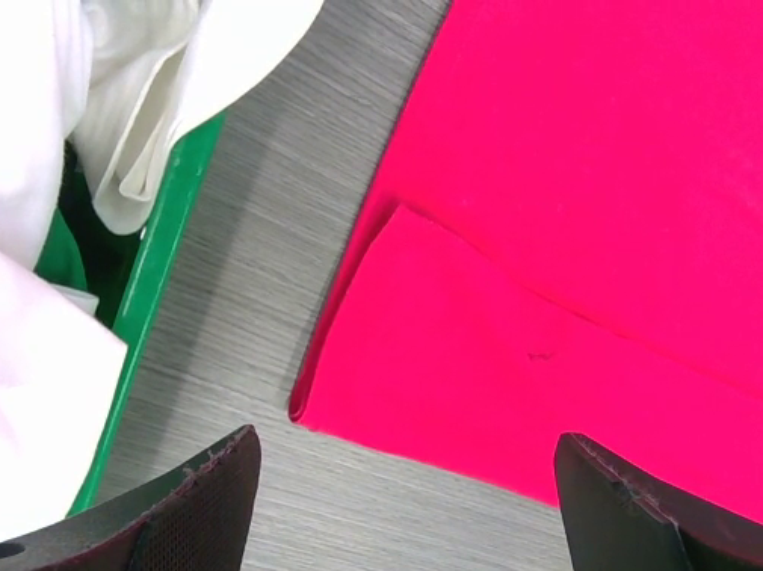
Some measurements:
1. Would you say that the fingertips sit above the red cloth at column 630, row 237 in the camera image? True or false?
False
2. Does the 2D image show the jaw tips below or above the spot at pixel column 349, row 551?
Above
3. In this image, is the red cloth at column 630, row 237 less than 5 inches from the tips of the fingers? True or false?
False
